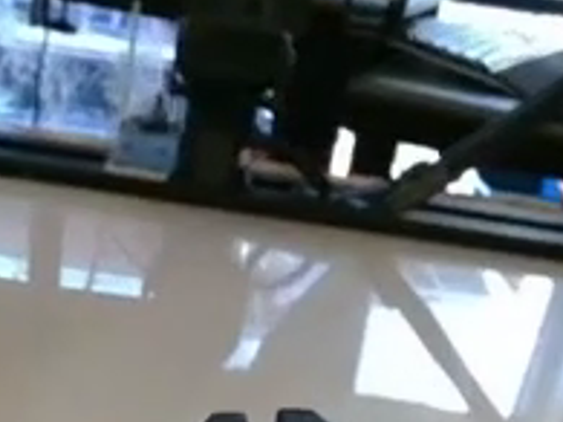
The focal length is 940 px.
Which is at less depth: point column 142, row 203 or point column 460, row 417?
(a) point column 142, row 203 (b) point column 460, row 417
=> b
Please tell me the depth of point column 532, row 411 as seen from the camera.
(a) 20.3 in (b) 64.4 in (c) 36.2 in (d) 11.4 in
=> a
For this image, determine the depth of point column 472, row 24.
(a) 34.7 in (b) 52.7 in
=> b
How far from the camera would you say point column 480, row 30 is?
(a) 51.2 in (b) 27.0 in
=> a
